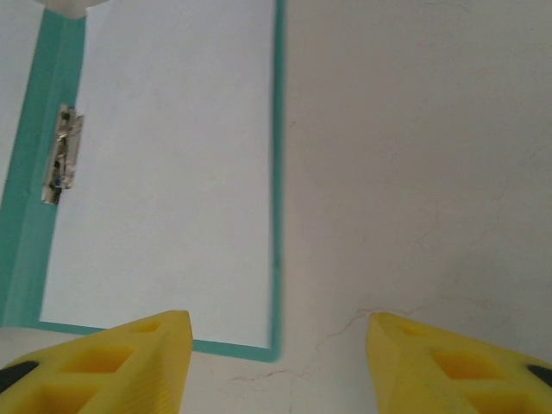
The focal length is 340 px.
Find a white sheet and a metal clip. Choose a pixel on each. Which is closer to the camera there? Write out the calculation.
White sheet: at (164, 223), depth: about 23.4 cm
Metal clip: at (62, 161), depth: about 31.0 cm
Comparison: 23.4 < 31.0
Answer: white sheet
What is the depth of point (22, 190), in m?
0.304
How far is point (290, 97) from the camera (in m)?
0.205
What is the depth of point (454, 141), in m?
0.156
